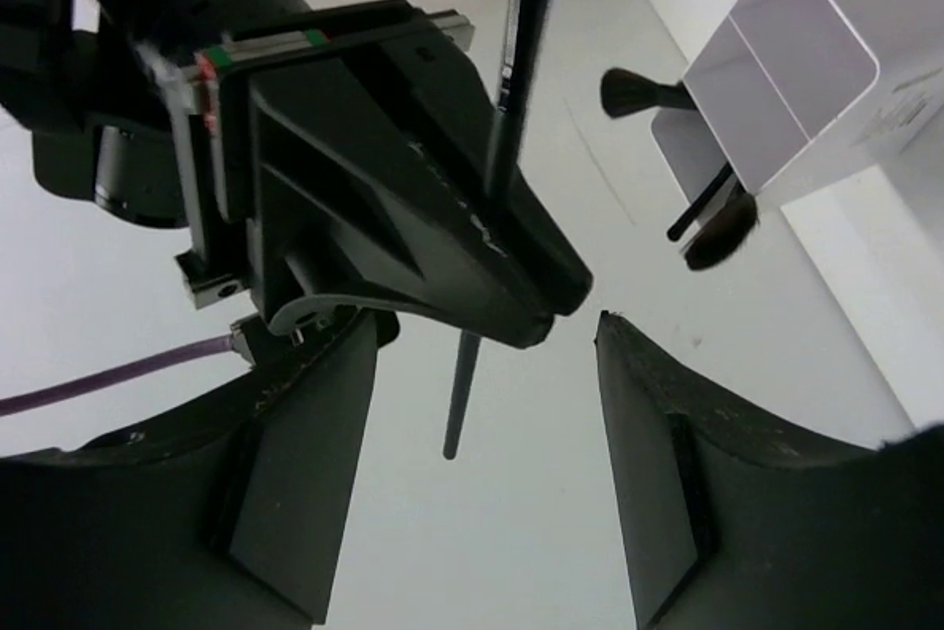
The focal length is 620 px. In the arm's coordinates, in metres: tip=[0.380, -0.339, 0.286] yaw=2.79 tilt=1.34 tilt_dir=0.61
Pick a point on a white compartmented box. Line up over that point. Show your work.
White compartmented box: at (827, 58)
Going straight down, the gripper lands: right of the image
Offset right in the image ≈ -0.004 m
Offset up in the image ≈ -0.208 m
Image right, in the arm's axes = (cos(yaw), sin(yaw)) = (cos(2.79), sin(2.79)) = (-0.939, 0.344)
Image up, in the arm's axes = (-sin(yaw), cos(yaw)) = (-0.344, -0.939)
Move = offset right × image right + offset up × image up = -0.004 × (-0.939, 0.344) + (-0.208) × (-0.344, -0.939) = (0.075, 0.194) m
Goal = tip + move = (0.380, -0.339) + (0.075, 0.194) = (0.455, -0.145) m
Distance to move = √(0.075² + 0.194²) = 0.208 m
Already lined up (within 0.02 m)? 0.208 ≥ 0.02, so no
